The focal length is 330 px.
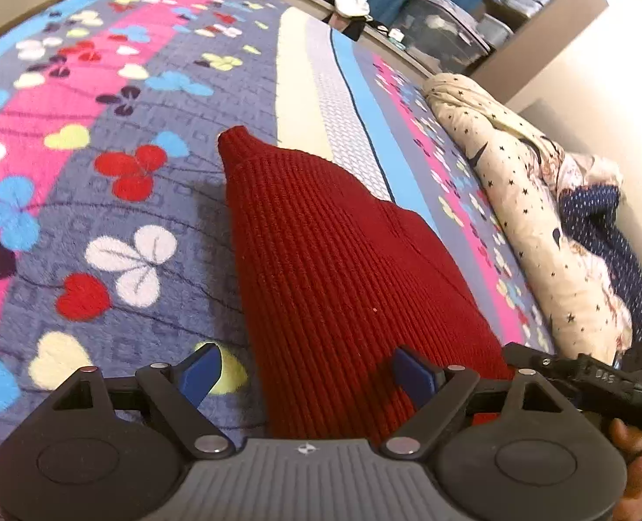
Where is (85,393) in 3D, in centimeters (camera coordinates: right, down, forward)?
(-6.8, 3.8, 7.1)

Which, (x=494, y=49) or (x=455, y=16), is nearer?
(x=455, y=16)

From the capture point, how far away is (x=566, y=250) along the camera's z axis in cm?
73.5

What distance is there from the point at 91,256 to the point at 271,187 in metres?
0.133

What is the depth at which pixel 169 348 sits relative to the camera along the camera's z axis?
184 mm

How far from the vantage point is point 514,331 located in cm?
52.2

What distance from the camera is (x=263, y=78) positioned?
18.76 inches

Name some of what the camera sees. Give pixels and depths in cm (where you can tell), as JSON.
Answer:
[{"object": "dark red knitted garment", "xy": [318, 263], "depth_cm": 18.0}, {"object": "flowered bedspread", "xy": [113, 183], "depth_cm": 21.8}, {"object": "cream star-printed duvet", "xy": [528, 206], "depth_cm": 81.4}, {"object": "navy dotted cloth", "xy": [599, 214]}]

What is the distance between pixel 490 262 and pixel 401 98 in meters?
0.727

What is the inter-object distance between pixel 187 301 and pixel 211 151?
171 millimetres

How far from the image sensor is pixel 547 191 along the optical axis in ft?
3.647

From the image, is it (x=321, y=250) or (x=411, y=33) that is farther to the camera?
(x=411, y=33)

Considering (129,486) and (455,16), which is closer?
(129,486)

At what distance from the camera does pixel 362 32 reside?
5.193ft

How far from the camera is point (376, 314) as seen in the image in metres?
0.163

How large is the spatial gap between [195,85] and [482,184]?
0.962 meters

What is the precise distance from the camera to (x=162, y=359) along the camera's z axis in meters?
0.177

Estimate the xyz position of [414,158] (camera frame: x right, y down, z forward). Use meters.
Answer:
(0.207, -0.228, 0.680)
